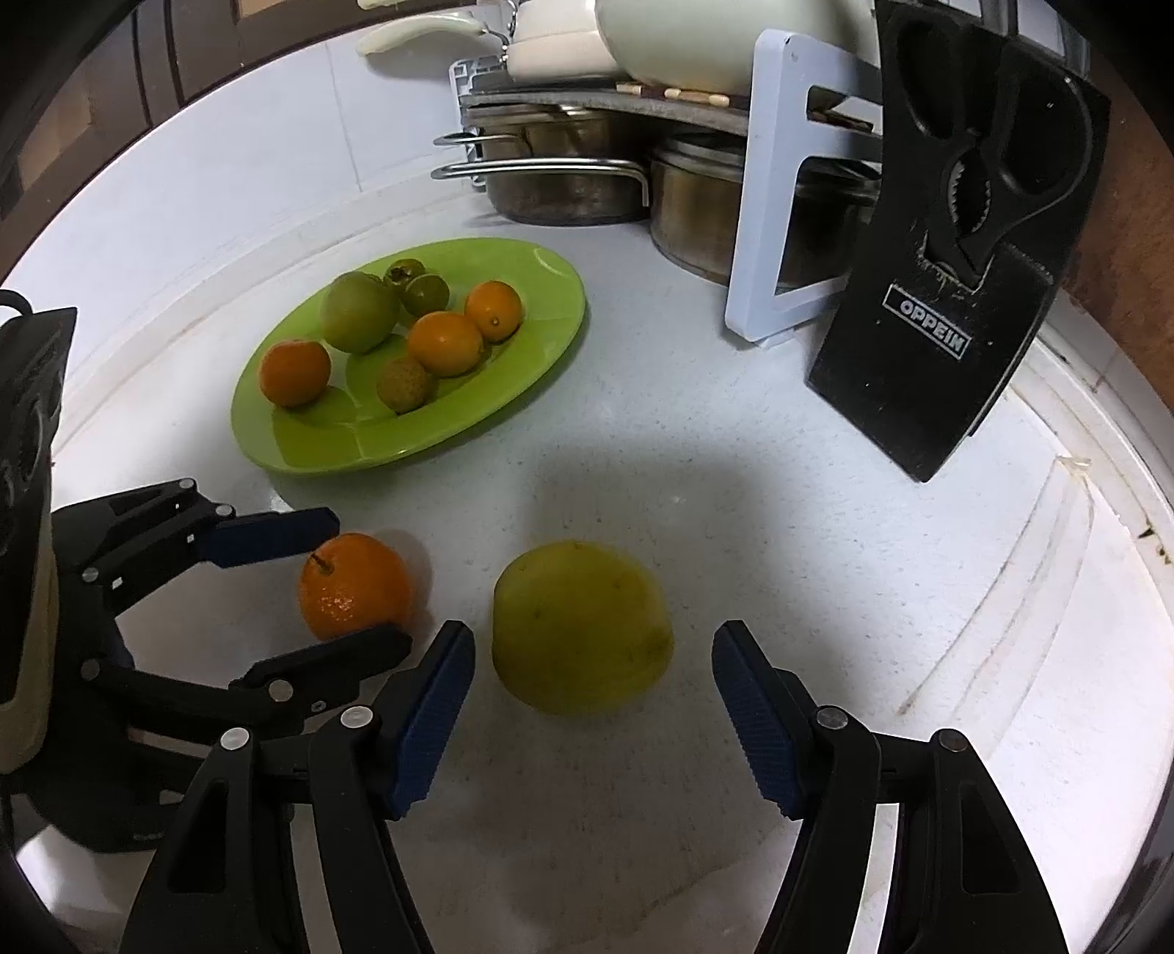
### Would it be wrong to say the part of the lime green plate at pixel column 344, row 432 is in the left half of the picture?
no

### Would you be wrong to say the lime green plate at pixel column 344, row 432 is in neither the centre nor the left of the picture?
yes

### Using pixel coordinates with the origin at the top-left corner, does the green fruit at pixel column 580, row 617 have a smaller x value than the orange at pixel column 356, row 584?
no

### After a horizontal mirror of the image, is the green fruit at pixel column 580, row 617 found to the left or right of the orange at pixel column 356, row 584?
left

